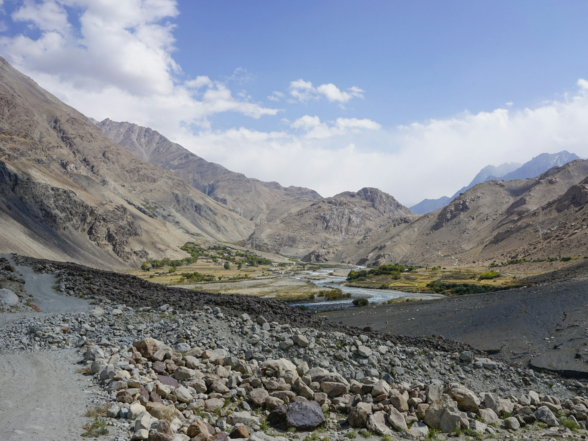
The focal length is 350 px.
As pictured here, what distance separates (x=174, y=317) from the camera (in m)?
17.2

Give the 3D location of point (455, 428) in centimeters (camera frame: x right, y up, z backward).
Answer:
(536, -690, -1147)

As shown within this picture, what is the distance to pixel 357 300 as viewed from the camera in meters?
53.5

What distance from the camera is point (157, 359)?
12.4 m

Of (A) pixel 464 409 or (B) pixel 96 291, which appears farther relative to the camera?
(B) pixel 96 291

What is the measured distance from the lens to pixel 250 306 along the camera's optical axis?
22.0 m

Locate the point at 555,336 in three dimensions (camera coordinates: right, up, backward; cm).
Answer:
(1949, -866, -2583)

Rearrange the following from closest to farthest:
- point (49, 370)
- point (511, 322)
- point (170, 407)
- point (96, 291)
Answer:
point (170, 407)
point (49, 370)
point (96, 291)
point (511, 322)

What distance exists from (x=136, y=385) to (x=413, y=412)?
30.1 feet

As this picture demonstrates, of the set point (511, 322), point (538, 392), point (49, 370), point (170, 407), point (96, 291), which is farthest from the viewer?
point (511, 322)

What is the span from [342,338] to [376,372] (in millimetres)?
2605

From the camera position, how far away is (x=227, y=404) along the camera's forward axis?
36.4ft

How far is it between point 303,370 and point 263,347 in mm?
2497

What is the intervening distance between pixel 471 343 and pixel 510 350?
3336 millimetres

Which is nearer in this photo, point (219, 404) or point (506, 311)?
point (219, 404)

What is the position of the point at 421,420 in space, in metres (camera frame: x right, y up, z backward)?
(4.36, -6.86, -11.88)

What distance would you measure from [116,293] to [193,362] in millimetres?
13726

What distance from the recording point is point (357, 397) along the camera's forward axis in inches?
485

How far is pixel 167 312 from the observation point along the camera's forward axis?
59.4ft

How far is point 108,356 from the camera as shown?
12.1 m

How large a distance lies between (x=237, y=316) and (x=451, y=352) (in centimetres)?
1222

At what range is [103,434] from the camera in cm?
801
